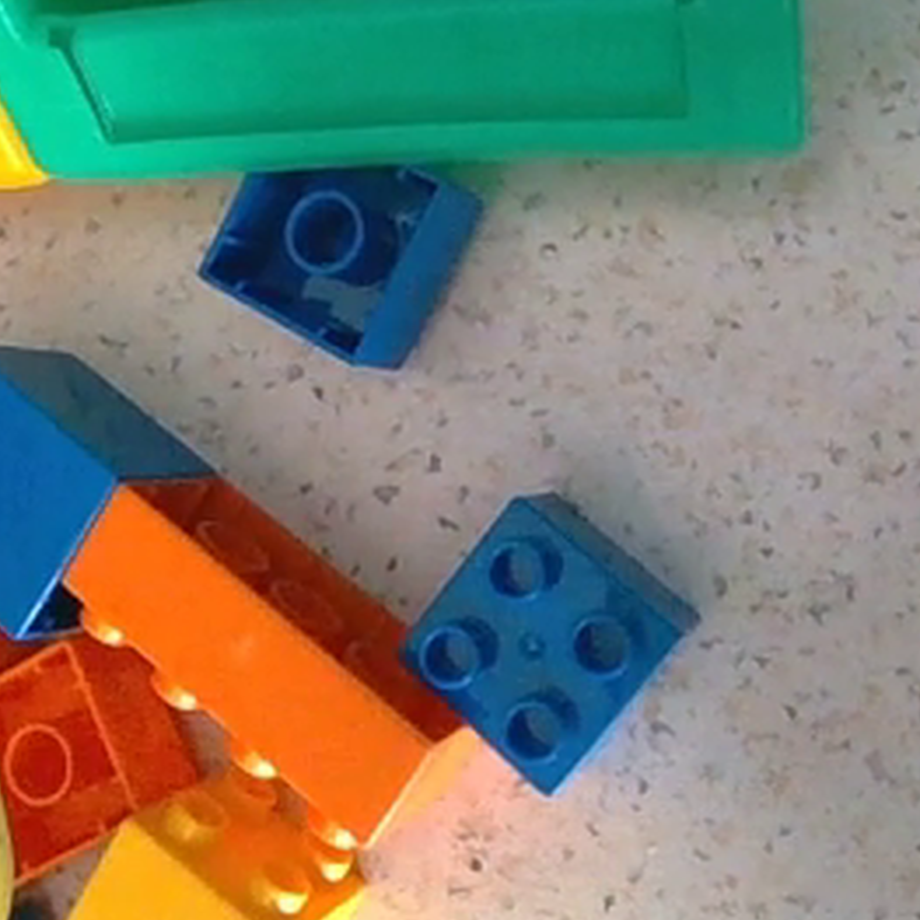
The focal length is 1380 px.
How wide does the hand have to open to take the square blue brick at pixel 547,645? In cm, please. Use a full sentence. The breadth of the square blue brick at pixel 547,645 is about 3.2 cm.
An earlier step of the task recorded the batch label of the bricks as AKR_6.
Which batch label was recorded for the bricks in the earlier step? The recorded batch label was AKR_6.
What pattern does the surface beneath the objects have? Small, irregular speckles
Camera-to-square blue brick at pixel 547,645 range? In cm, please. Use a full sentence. The square blue brick at pixel 547,645 is at a depth of 20.0 cm.
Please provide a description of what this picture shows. The picture shows several colourful plastic building bricks scattered on a pale speckled surface, with part of a green plastic object along the top edge.
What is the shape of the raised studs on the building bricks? Round, like short cylinders
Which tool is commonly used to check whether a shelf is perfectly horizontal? A spirit level
